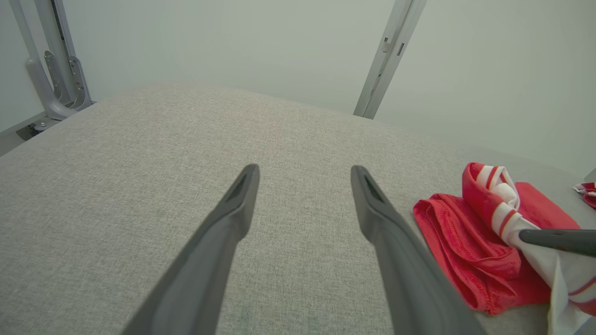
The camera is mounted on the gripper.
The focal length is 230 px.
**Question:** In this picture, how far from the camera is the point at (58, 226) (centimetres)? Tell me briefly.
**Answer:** About 17 cm.

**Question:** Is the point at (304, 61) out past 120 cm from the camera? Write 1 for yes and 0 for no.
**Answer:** 0

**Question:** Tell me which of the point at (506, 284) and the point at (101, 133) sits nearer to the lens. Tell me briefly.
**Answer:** the point at (506, 284)

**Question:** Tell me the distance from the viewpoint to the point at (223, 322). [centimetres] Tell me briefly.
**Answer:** Approximately 15 cm.

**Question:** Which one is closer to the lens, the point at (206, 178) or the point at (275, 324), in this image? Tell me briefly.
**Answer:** I'd say the point at (275, 324).

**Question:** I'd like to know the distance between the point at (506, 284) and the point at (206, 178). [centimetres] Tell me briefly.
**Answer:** Looks like 29 cm.

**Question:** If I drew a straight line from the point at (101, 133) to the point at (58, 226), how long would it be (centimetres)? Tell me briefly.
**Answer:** Best guess: 14 cm.

